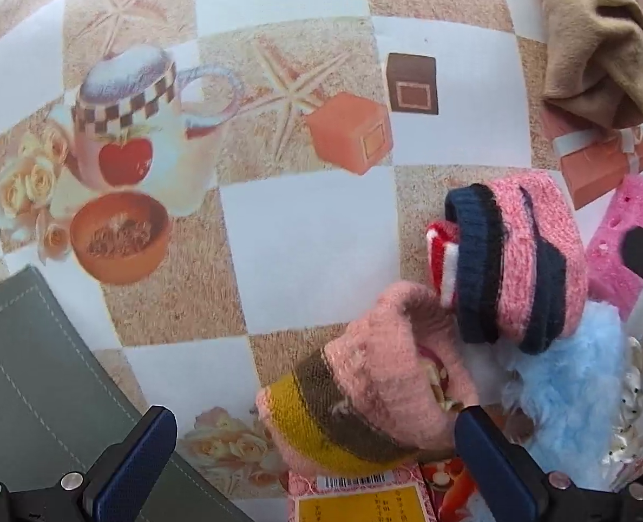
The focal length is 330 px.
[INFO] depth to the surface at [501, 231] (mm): 89
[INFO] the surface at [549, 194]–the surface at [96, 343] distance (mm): 212
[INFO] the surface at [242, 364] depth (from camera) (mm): 141
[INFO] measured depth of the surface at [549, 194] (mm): 105
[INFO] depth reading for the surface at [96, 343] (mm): 135
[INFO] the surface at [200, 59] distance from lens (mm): 104
